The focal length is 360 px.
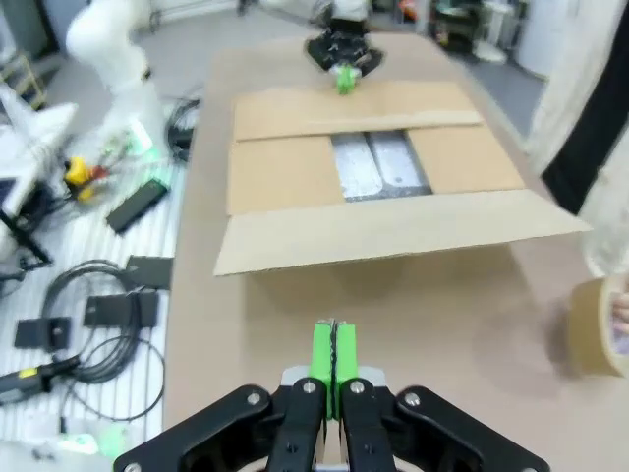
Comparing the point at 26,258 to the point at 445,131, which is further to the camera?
the point at 26,258

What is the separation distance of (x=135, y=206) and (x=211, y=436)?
70.6cm

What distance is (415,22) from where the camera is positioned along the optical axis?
9.160 feet

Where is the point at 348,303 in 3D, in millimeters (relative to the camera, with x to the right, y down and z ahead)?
(38, 70, 411)

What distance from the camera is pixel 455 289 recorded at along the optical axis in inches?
16.37

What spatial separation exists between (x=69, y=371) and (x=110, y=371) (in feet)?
0.265

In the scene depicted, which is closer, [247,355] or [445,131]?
[247,355]

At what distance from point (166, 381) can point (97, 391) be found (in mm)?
242

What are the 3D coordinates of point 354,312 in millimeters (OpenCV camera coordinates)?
(44, 79, 404)

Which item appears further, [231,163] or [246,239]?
[231,163]

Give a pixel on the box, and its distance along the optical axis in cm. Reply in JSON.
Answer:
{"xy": [373, 188], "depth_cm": 42.4}

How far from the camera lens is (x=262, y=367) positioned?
1.205 ft

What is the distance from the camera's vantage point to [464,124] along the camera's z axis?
1.467ft

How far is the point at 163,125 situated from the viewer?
2.620ft

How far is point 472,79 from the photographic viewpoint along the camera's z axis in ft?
7.853

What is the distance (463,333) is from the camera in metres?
0.382

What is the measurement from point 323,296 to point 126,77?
63.6cm

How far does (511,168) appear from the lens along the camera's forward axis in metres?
0.400
